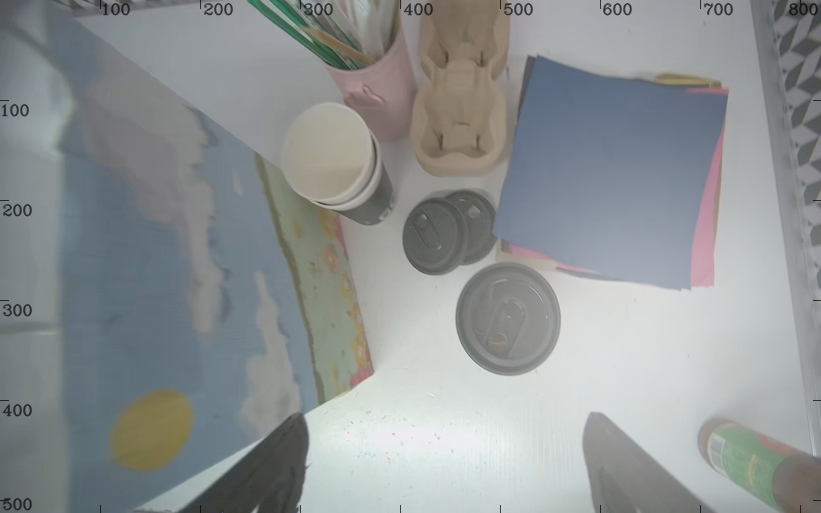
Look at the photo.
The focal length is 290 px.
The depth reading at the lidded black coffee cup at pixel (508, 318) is 23 cm.
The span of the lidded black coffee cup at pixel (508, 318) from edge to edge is 8 cm.
